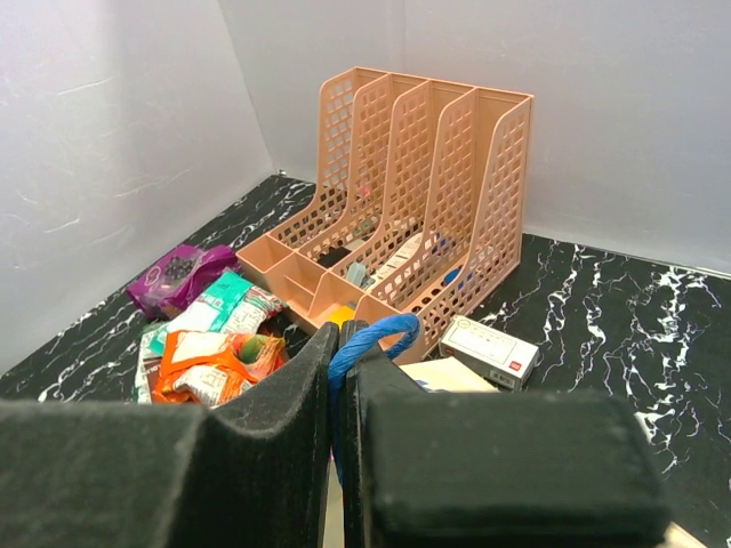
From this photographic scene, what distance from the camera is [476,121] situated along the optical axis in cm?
61.7

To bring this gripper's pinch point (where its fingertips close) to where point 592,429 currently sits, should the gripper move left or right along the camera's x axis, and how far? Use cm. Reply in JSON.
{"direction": "right", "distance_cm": 2.5}

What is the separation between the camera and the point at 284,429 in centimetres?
6.4

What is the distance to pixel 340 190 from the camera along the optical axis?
2.692 feet

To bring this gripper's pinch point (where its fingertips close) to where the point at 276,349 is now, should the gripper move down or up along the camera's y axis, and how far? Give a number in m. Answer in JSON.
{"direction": "down", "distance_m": 0.078}

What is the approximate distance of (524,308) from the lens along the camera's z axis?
0.66 meters

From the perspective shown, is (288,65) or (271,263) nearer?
(271,263)

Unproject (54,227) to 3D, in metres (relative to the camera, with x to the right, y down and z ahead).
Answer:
(-0.533, -0.086, 0.759)

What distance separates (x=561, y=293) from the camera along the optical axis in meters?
0.67

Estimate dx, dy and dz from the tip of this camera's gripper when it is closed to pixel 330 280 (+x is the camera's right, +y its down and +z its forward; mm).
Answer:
(-43, -14, 500)

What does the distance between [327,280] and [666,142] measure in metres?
0.50

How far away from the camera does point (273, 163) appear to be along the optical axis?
1104 millimetres

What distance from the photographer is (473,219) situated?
2.360 ft

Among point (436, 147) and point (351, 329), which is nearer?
point (351, 329)

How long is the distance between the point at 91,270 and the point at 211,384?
0.47 metres

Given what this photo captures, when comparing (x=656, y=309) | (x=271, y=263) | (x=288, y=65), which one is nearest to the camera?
(x=656, y=309)

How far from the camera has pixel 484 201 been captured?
0.57 metres

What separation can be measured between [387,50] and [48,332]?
0.76 metres

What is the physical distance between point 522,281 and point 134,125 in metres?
0.74

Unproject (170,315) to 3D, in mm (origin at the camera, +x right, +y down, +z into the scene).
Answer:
(-303, 58, 694)

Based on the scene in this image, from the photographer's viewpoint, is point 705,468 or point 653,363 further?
point 653,363

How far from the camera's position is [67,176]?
2.469 ft

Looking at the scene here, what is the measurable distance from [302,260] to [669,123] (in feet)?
1.77

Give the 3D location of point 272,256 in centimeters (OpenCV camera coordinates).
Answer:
(-16.0, -3.7, 76.6)

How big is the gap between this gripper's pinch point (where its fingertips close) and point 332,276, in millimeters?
495

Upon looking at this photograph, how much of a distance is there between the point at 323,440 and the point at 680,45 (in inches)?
25.96

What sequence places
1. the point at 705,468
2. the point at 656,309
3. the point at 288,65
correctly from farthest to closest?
1. the point at 288,65
2. the point at 656,309
3. the point at 705,468
